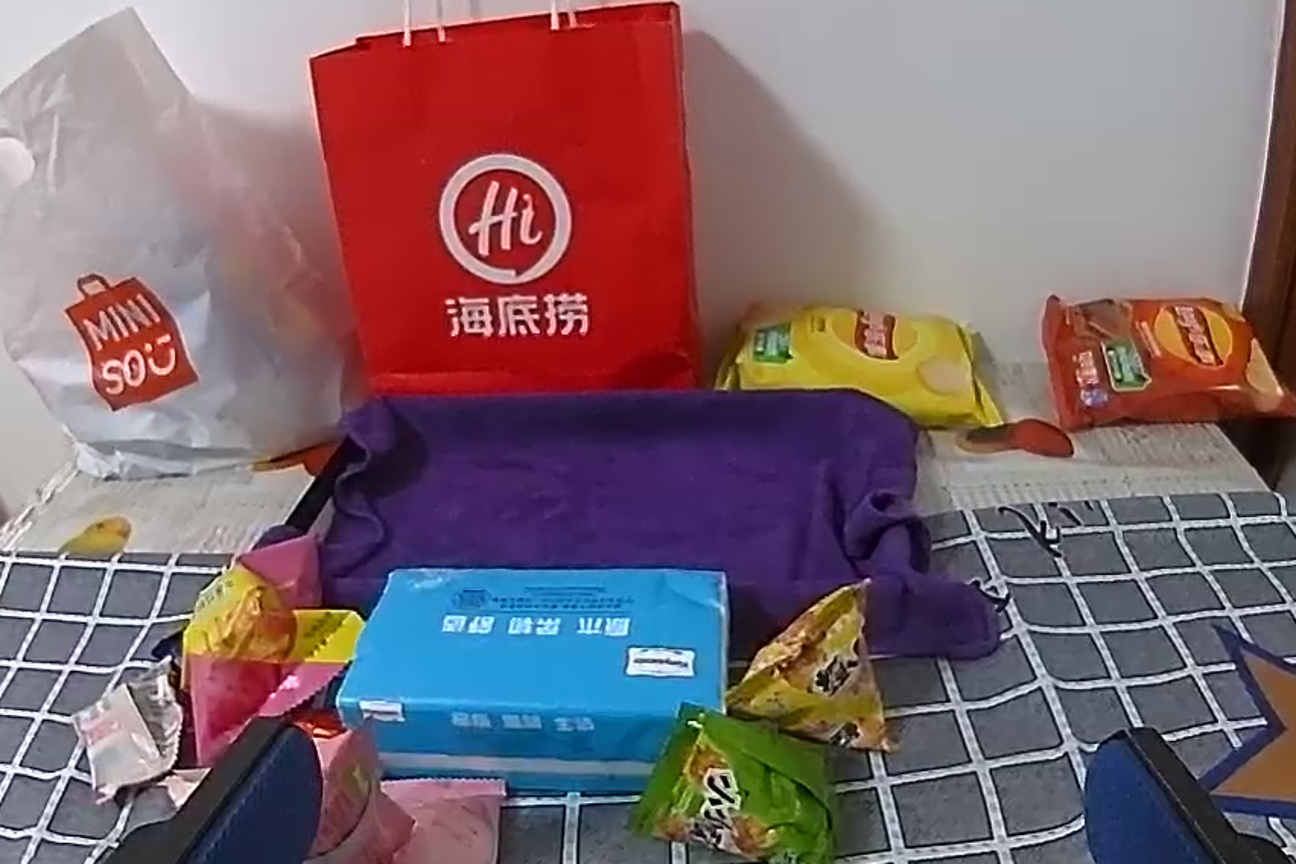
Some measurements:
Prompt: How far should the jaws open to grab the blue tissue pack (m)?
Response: Approximately 0.095 m

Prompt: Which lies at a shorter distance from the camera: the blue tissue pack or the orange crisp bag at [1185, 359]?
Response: The blue tissue pack

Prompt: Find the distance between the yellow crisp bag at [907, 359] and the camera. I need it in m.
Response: Approximately 0.628 m

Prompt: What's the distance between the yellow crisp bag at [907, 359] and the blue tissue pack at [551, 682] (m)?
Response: Approximately 0.374 m

